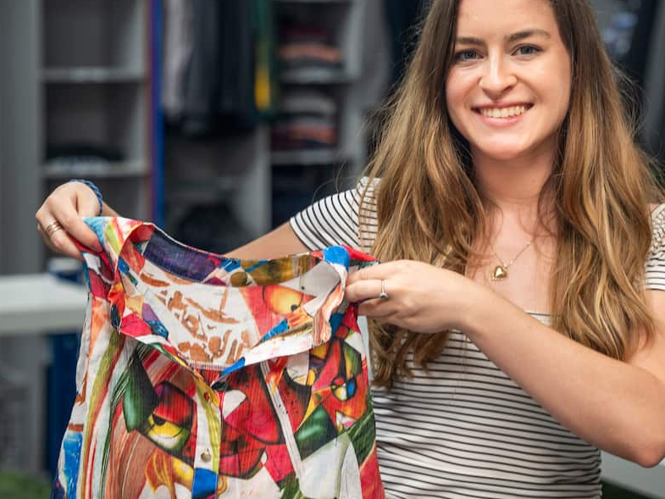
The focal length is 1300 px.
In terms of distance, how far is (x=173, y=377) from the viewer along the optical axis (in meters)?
1.48

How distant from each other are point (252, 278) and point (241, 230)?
4.45m

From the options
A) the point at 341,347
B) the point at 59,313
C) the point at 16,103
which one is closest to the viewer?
the point at 341,347

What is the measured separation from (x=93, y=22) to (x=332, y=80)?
1132 millimetres

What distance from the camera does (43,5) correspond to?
5808 mm

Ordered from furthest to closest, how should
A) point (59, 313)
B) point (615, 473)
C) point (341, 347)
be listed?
1. point (59, 313)
2. point (615, 473)
3. point (341, 347)

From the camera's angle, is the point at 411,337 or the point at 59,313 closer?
the point at 411,337

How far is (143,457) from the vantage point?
4.79 feet

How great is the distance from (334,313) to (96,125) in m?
4.68

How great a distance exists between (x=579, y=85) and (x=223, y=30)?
13.7 feet

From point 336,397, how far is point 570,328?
0.29 metres

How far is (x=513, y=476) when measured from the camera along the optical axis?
1.57 m

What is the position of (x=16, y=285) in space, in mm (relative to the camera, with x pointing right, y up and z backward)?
(-905, -102, -3732)

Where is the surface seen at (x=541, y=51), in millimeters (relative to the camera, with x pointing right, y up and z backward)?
(254, 240, -1566)

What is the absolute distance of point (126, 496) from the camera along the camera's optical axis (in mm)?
1460

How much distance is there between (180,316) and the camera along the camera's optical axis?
1526mm

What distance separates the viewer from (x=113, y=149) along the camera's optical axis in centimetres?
573

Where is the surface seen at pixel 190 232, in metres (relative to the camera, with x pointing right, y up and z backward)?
(-0.64, 0.08, -5.88)

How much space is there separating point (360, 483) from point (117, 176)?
14.9ft

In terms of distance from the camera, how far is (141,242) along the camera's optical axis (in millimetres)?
1535

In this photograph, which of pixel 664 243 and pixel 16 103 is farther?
pixel 16 103

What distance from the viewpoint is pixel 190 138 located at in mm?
6201
